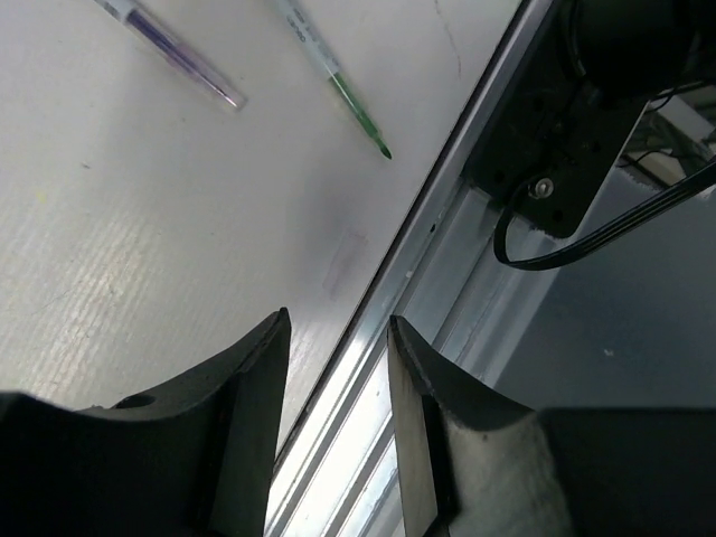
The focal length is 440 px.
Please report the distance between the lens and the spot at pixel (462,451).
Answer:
about 1.9 inches
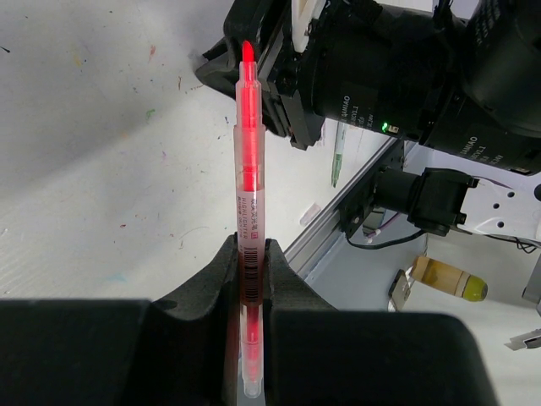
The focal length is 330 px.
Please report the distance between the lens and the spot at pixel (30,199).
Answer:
about 7.2 inches
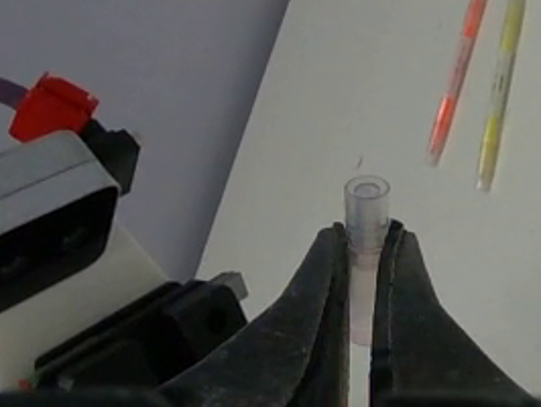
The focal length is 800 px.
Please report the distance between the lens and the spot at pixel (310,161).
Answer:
about 29.6 inches
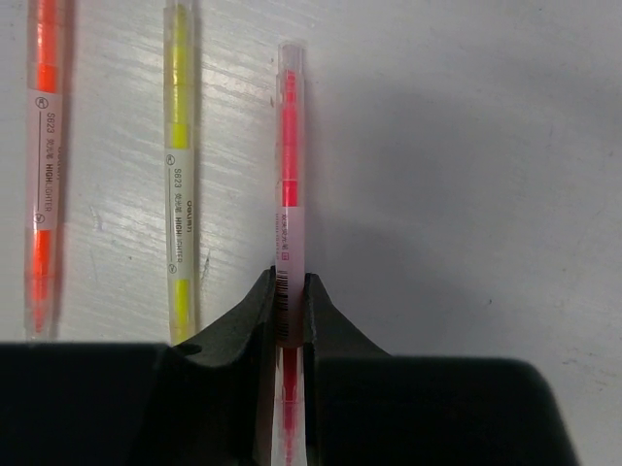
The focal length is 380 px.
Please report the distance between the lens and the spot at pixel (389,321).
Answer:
about 6.3 inches
